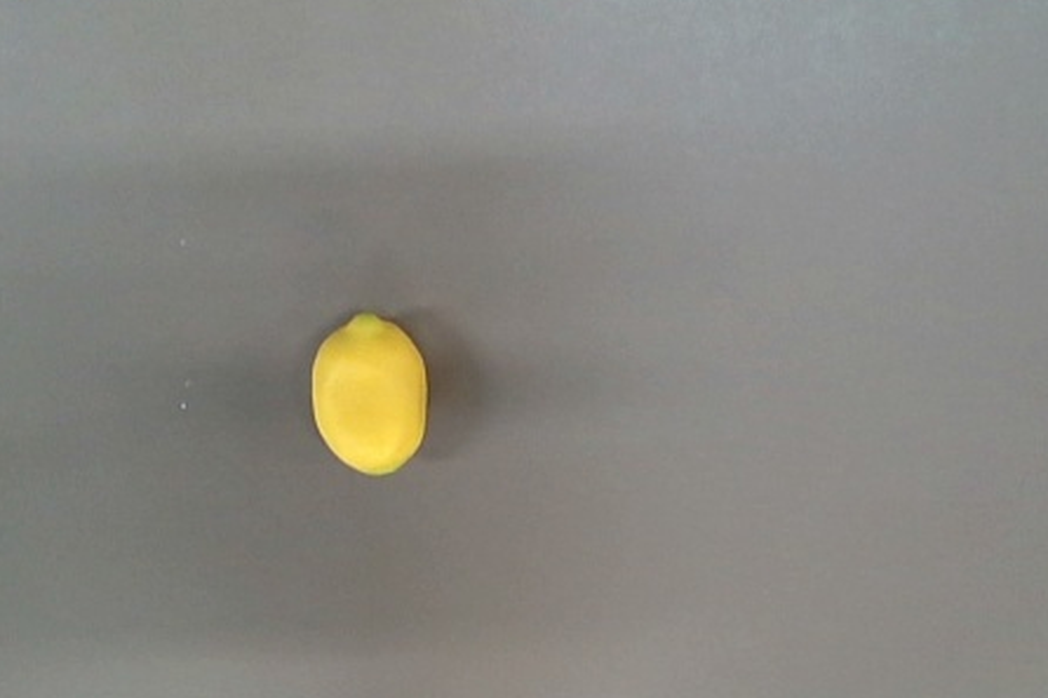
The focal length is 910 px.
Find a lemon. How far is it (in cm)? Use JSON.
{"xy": [365, 370], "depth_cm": 48.0}
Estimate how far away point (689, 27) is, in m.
0.471
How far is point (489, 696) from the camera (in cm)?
61.8
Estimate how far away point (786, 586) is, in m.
0.588
